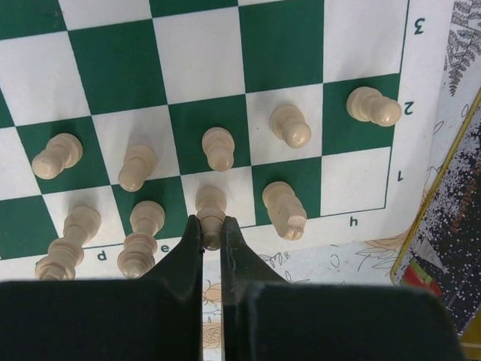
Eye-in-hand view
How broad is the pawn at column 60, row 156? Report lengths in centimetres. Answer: About 1.4 centimetres, judging by the image.
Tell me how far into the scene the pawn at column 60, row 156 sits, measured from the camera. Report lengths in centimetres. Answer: The camera is 14.4 centimetres from the pawn at column 60, row 156.
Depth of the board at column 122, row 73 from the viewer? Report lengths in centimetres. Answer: The depth is 14.6 centimetres.
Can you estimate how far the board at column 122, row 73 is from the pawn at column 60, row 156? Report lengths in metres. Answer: ~0.046 metres
